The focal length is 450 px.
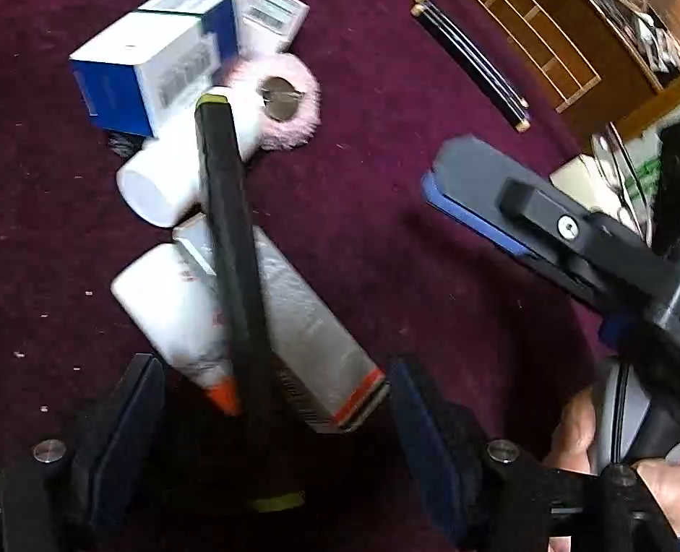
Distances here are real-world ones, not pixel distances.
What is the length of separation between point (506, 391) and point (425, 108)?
8.19 inches

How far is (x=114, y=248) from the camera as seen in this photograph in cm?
16.6

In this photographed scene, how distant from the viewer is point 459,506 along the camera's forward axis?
70 millimetres

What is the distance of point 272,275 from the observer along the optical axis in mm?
161

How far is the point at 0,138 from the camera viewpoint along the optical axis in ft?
0.49

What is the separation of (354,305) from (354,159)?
3.56 inches

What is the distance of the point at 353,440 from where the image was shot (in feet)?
0.63

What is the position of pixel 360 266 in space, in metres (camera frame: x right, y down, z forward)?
(0.011, -0.005, 0.229)

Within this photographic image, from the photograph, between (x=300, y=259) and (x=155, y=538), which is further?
(x=300, y=259)

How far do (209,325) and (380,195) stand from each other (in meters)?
0.14

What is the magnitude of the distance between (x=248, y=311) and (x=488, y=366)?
0.17 m

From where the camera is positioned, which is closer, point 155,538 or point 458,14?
point 155,538

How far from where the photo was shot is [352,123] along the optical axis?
265 millimetres

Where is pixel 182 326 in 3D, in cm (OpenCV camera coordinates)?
(-5.6, 1.8, 15.0)

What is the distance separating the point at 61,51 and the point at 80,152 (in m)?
0.07

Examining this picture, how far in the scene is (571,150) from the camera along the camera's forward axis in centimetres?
43.7

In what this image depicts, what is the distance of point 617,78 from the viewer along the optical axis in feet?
2.50

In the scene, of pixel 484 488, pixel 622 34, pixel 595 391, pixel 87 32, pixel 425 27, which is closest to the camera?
pixel 484 488

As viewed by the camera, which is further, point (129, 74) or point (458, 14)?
point (458, 14)

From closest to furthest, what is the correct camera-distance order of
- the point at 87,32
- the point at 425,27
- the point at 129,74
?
the point at 129,74 → the point at 87,32 → the point at 425,27

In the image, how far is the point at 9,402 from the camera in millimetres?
124

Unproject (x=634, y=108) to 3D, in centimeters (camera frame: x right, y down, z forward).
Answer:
(67.6, -35.1, 77.9)

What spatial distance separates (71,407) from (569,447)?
201mm
